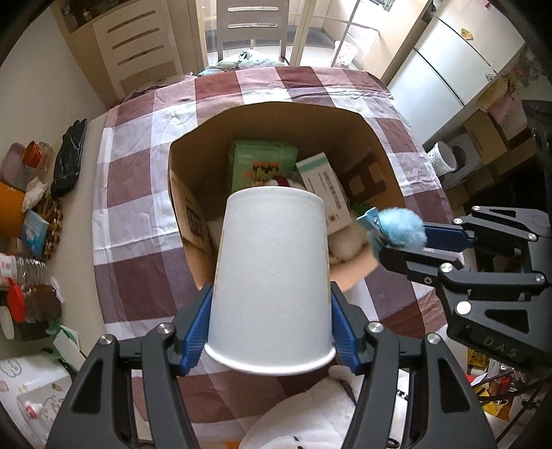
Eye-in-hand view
Q1. Give your best guess for how wide the white paper cup near <271, 309> is. (in centimetres) Digits only.
A1. 5.7

Q2. If you measured straight from the green carton near <254, 161> to the cardboard box near <315, 128> with a ruler, what would you get (centimetres)? Digits only.
A2. 9.2

Q3. Guess how far the white paper cup near <271, 309> is from the lens. (in centimetres) Digits only.
A3. 8.4

